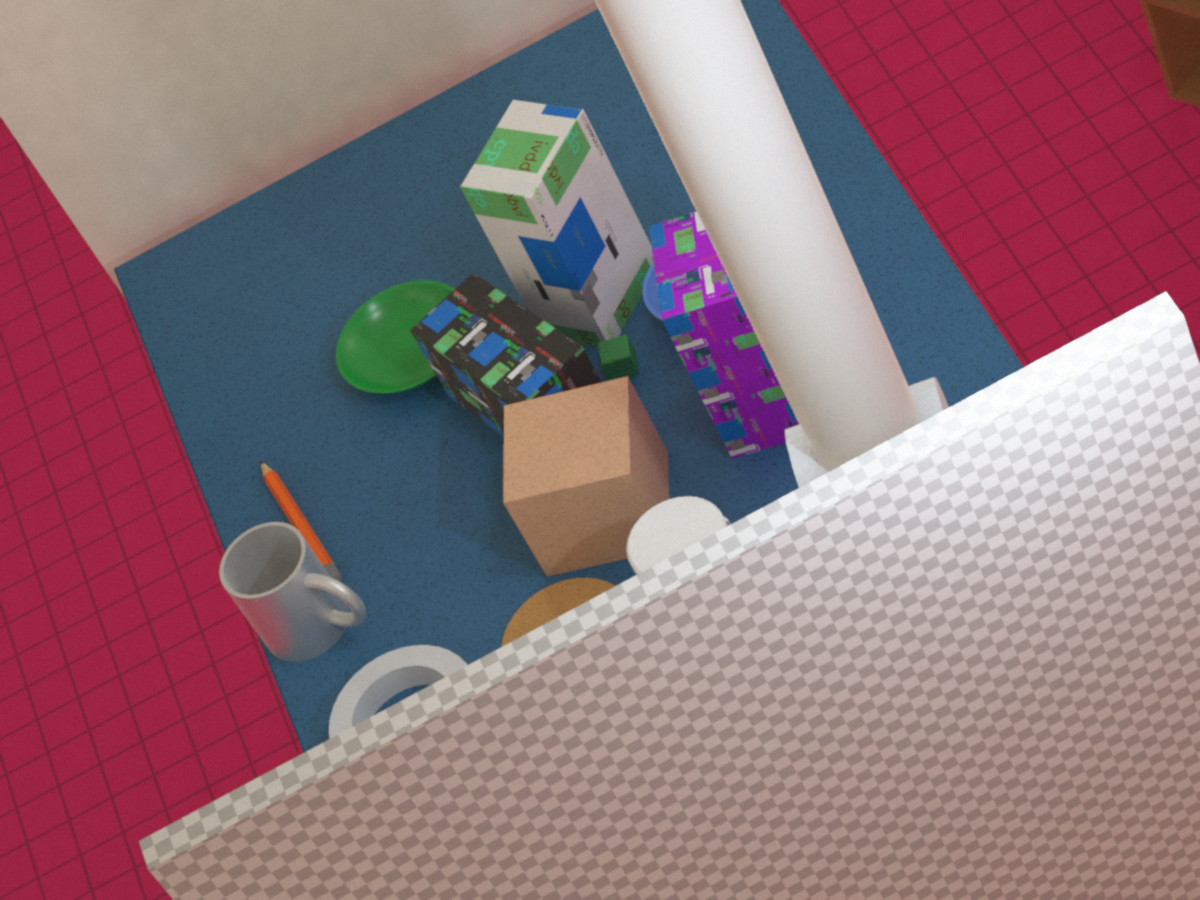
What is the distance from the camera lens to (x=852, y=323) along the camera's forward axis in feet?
6.577

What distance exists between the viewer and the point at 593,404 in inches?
94.12

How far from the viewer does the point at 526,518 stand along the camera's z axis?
7.799 feet

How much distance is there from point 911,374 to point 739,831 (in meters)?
0.623

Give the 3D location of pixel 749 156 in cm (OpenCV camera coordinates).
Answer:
(8.2, -16.1, 187.8)

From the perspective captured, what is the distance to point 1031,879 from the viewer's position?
2.012m

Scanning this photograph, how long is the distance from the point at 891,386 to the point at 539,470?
0.380 metres

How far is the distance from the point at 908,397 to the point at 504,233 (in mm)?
478

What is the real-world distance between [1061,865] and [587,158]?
2.311 ft

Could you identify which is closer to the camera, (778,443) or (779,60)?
(778,443)

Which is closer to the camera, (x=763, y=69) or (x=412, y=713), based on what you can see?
(x=412, y=713)

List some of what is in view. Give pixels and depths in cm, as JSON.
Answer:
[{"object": "pencil", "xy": [298, 519], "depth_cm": 253.2}]

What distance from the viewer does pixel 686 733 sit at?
1813 mm

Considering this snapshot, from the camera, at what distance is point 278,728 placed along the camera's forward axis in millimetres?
3552

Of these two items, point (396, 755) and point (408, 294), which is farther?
point (408, 294)

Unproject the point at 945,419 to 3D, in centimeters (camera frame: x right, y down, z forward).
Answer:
(17.6, -1.6, 174.1)

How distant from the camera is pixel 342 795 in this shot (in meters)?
1.750

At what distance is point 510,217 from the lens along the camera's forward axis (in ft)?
8.043
